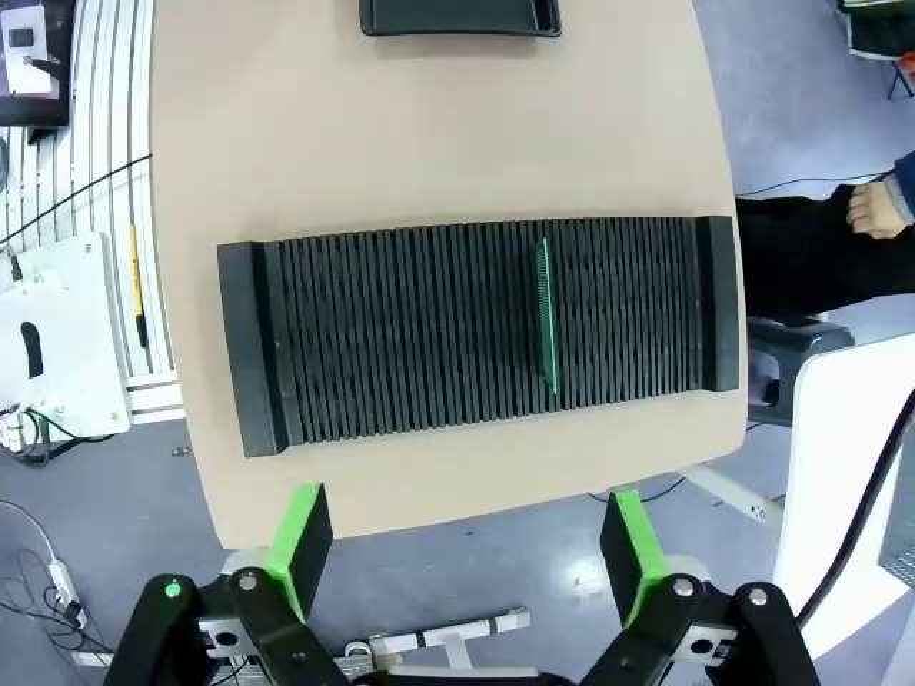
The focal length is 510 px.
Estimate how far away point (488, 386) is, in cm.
45.5
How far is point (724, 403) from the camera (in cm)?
53.3
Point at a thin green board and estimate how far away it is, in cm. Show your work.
Pixel: (541, 253)
Edges: (542, 239), (550, 390)
Apparent size = sqrt((550 - 542)^2 + (390 - 239)^2) = 151 px
Actual size: about 12.7 cm
Depth = focal length * actual size / apparent size = 510 * 12.7 / 151 = 42.9 cm
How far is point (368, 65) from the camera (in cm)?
42.0
